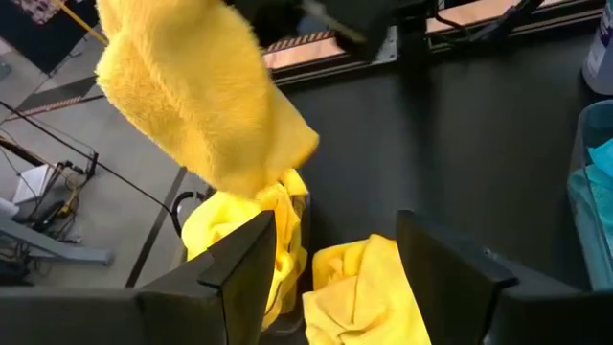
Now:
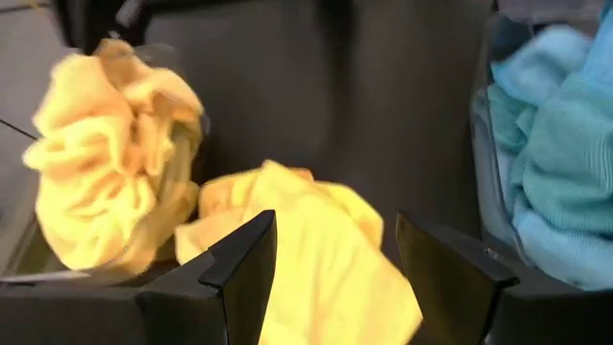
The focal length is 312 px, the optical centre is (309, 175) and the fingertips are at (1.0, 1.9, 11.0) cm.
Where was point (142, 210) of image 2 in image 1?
[283, 273]
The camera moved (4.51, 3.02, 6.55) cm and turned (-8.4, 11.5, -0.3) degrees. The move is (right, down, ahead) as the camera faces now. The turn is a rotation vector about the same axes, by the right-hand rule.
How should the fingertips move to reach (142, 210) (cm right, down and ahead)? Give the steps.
Same point in image 1: (283, 273)
Lens distortion: small
Corrected for the turn = (283, 273) rotated by (8.4, -11.5, 0.3) degrees = (220, 227)
Parallax in x = 220 − 142 = 78 px
Pixels from centre = 220 − 309 = -89 px
Depth = (focal length × move right − pixels from centre × move ahead) ÷ parallax = (312 × 4.51 − (-89) × 6.55) ÷ 78 = (1407.12 − (-582.95)) ÷ 78 = 1990.07 ÷ 78 = 25.5 cm
Right of the camera ≈ -13.8 cm
Down from the camera ≈ 2.9 cm
Offset = (right, down, depth) − fingertips = (-13.8, 2.9, 25.5) − (1.0, 1.9, 11.0) = (-14.8, 1.0, 14.5) cm
Between the fingers? no
